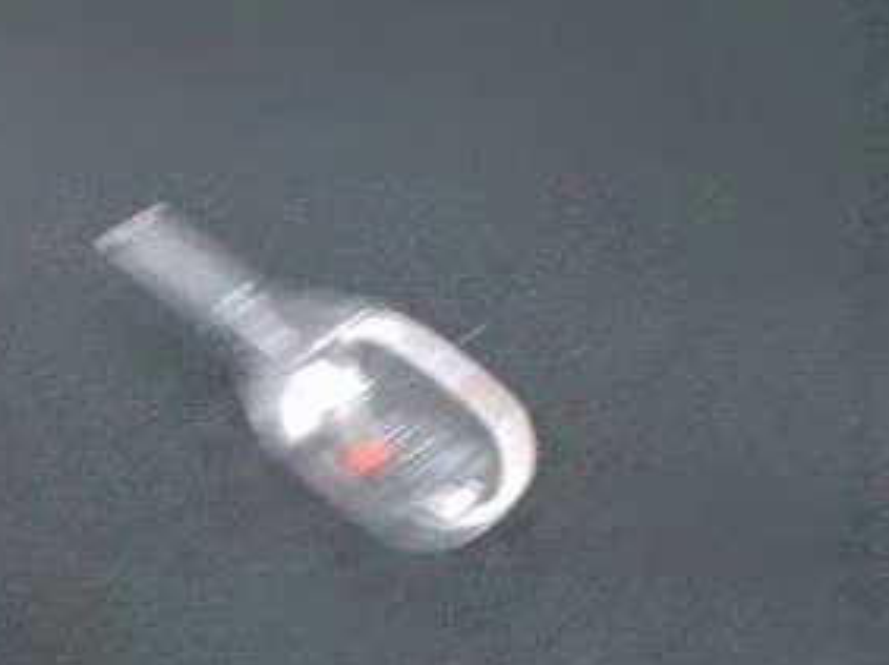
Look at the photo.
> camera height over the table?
326 millimetres.
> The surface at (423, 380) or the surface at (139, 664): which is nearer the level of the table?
The surface at (139, 664).
